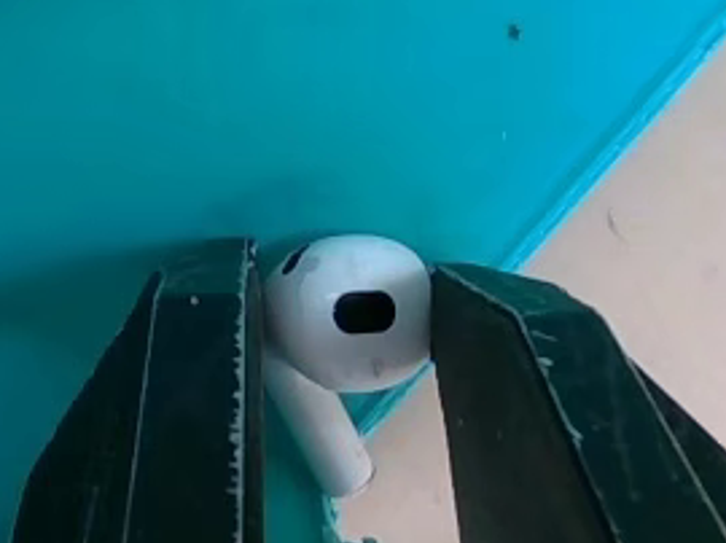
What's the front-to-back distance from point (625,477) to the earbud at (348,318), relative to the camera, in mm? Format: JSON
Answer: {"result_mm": 30}
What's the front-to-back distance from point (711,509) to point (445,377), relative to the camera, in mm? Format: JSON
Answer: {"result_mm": 30}
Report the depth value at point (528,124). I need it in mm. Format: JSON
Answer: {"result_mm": 104}
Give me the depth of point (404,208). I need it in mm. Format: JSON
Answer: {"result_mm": 106}
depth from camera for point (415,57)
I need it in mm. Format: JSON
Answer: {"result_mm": 98}
